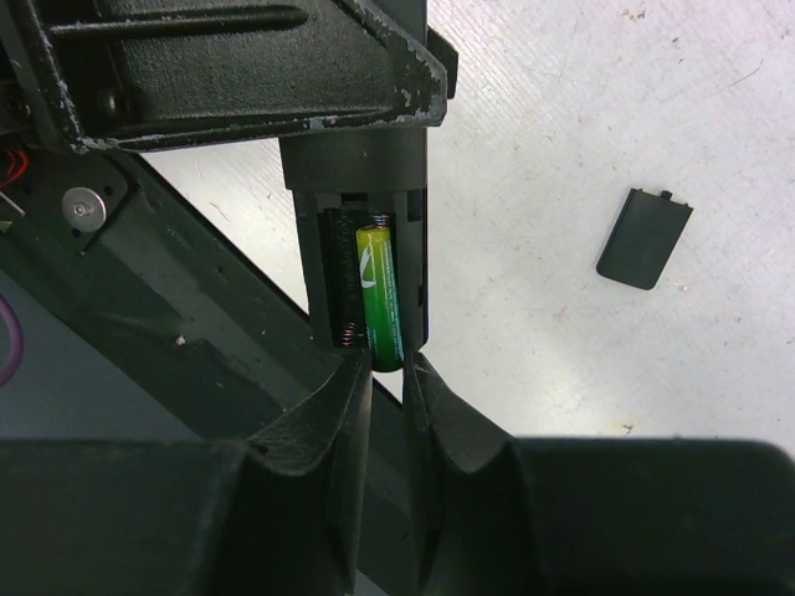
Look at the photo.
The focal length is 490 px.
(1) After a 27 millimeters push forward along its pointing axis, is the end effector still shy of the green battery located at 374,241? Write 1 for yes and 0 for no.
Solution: 0
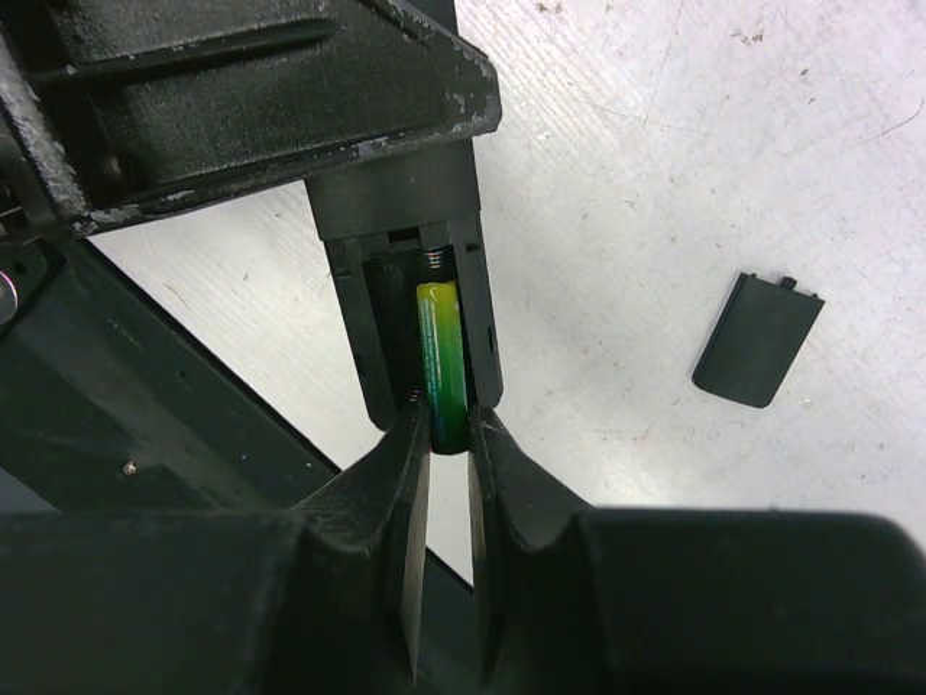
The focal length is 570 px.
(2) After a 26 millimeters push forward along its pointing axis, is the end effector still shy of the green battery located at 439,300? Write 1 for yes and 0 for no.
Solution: 0
